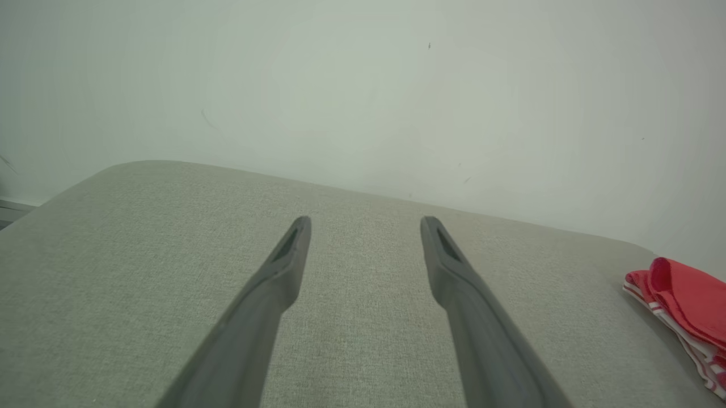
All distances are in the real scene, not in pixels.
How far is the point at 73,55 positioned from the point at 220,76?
0.275 metres

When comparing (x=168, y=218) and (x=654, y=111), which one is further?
(x=654, y=111)

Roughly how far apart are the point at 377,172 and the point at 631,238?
0.756 metres

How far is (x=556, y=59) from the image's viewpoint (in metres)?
0.517

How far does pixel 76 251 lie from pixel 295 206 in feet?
0.709

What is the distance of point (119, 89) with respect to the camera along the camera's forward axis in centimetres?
50.9

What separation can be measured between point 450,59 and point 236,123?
0.431 meters

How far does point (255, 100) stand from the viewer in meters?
0.531

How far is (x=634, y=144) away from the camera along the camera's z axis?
1.992 ft

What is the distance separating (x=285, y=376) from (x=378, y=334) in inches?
3.04

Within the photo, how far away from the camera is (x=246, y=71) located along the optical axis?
1.664 feet

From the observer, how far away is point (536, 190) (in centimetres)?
65.2

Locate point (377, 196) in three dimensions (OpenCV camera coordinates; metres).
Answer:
(0.028, 0.002, 0.469)

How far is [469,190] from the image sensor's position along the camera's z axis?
0.644 metres

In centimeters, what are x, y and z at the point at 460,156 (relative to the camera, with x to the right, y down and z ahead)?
(21.9, -8.7, 60.4)

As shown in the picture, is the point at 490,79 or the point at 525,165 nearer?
the point at 490,79

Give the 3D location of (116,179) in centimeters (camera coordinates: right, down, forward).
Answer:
(-32.0, -2.2, 35.2)

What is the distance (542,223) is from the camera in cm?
69.9

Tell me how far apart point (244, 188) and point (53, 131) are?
0.515 metres

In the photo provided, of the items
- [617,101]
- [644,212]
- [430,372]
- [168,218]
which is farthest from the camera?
[644,212]

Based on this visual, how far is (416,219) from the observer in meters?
0.404

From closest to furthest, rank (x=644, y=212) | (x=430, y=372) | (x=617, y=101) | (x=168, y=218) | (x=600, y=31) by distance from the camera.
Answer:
(x=430, y=372) < (x=168, y=218) < (x=600, y=31) < (x=617, y=101) < (x=644, y=212)
